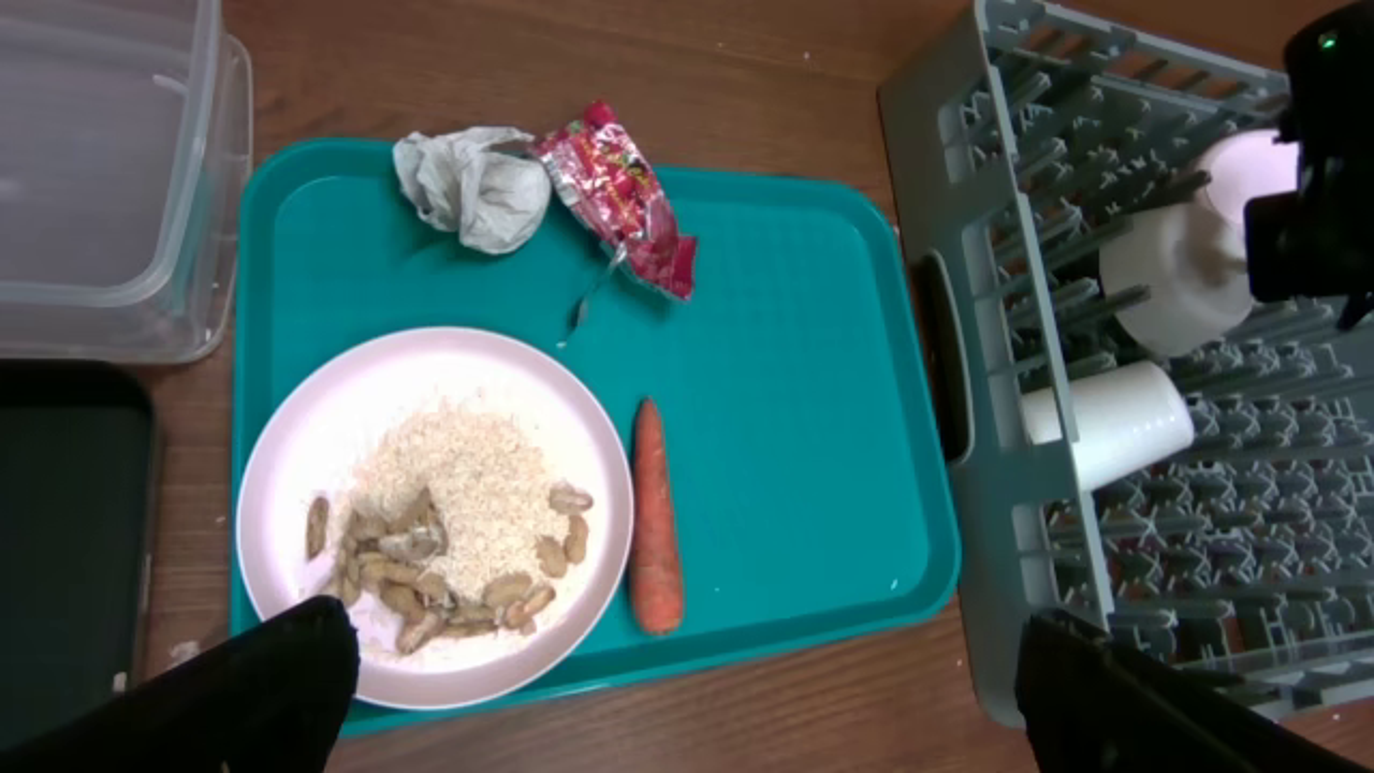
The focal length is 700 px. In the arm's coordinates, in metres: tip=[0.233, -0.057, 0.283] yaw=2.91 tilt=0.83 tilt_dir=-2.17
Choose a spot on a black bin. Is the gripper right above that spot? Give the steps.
Black bin: at (63, 535)
Going straight down, the gripper lands at: (474, 609)
Error right in the picture ≈ -0.176 m
Error up in the picture ≈ 0.029 m
Picture right, in the arm's axes = (cos(yaw), sin(yaw)) = (cos(2.91), sin(2.91)) = (-0.973, 0.230)
Picture up, in the arm's axes = (-sin(yaw), cos(yaw)) = (-0.230, -0.973)
Move = error right × picture right + error up × picture up = -0.176 × (-0.973, 0.230) + 0.029 × (-0.230, -0.973) = (0.165, -0.069) m
New position = tip + move = (0.233, -0.057) + (0.165, -0.069) = (0.398, -0.126) m
Distance to move = √(0.165² + (-0.069)²) = 0.179 m
Lined up (within 0.02 m)? 0.179 ≥ 0.02, so no
